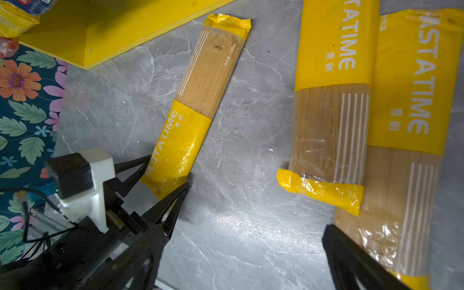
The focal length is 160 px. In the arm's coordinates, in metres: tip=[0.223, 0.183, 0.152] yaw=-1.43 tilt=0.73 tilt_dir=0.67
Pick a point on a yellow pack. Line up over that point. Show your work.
Yellow pack: pixel (413, 93)
Spot straight below the gripper: (284, 193)
Offset right in the picture: about 0.133 m
Offset up in the picture: about 0.100 m
Picture right, in the arm's axes = (cos(yaw), sin(yaw)) = (cos(-1.43), sin(-1.43)) = (0.140, -0.990)
Picture up, in the arm's axes = (-sin(yaw), cos(yaw)) = (0.990, 0.140)
Move = offset right * picture right + offset up * picture up = 0.133 * (0.140, -0.990) + 0.100 * (0.990, 0.140) = (0.118, -0.118) m
New position = tip + move = (0.223, 0.183) + (0.118, -0.118) = (0.341, 0.065) m
Distance to move = sqrt(0.118^2 + (-0.118)^2) = 0.167 m
Lined up to begin with (within 0.02 m)? 0.167 >= 0.02, so no
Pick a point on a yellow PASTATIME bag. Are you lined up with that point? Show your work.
Yellow PASTATIME bag: pixel (224, 31)
Spot straight below the gripper: (284, 193)
Offset right in the picture: about -0.077 m
Offset up in the picture: about 0.234 m
Picture right, in the arm's axes = (cos(yaw), sin(yaw)) = (cos(-1.43), sin(-1.43)) = (0.140, -0.990)
Picture up, in the arm's axes = (-sin(yaw), cos(yaw)) = (0.990, 0.140)
Move = offset right * picture right + offset up * picture up = -0.077 * (0.140, -0.990) + 0.234 * (0.990, 0.140) = (0.221, 0.109) m
New position = tip + move = (0.223, 0.183) + (0.221, 0.109) = (0.444, 0.292) m
Distance to move = sqrt(0.221^2 + 0.109^2) = 0.246 m
Lined up (within 0.02 m)? 0.246 >= 0.02, so no
